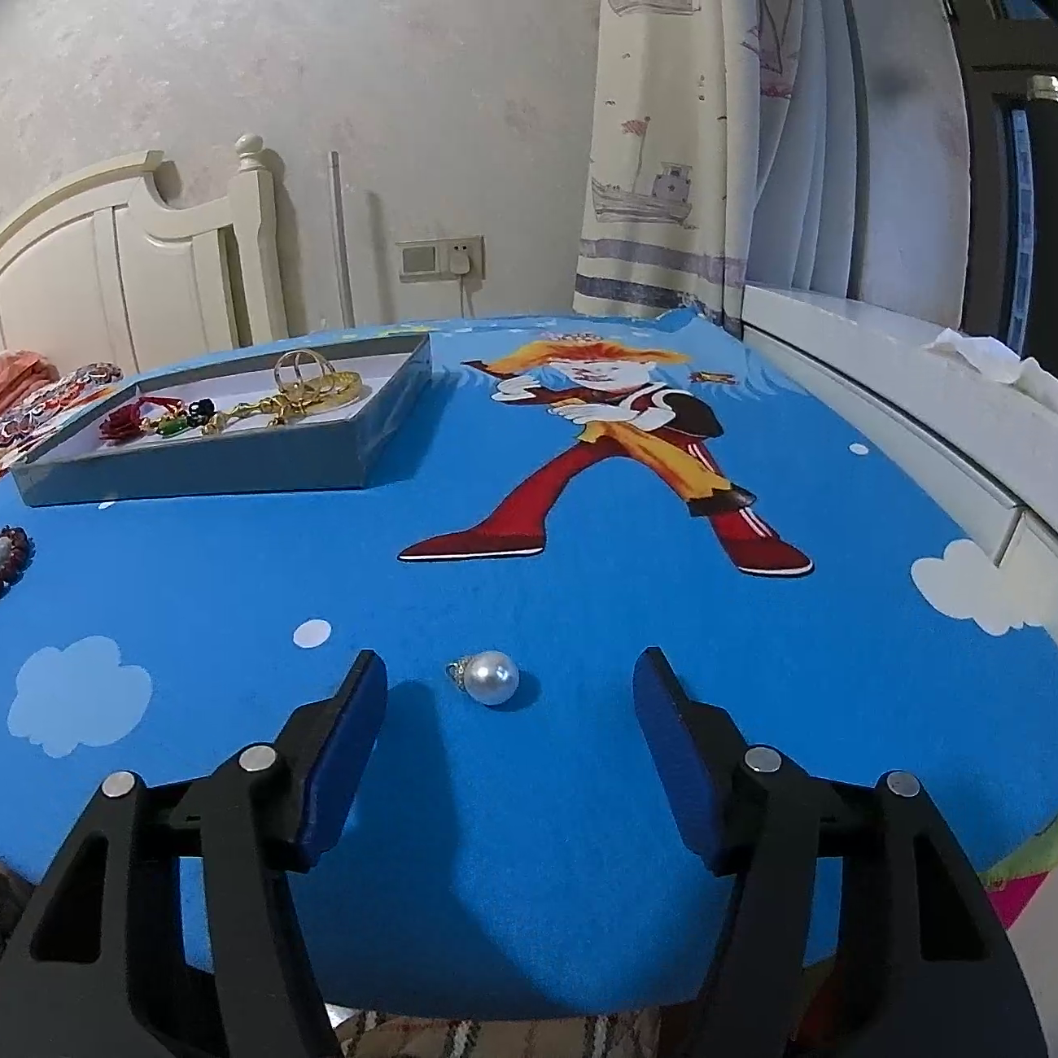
Tapping the tray at x=203, y=475 on its left edge sends it which way, away from the centre or toward the centre of the image? -> toward the centre
Would the part of the tray at x=203, y=475 survive a crop that discards the left half of the image? -> no
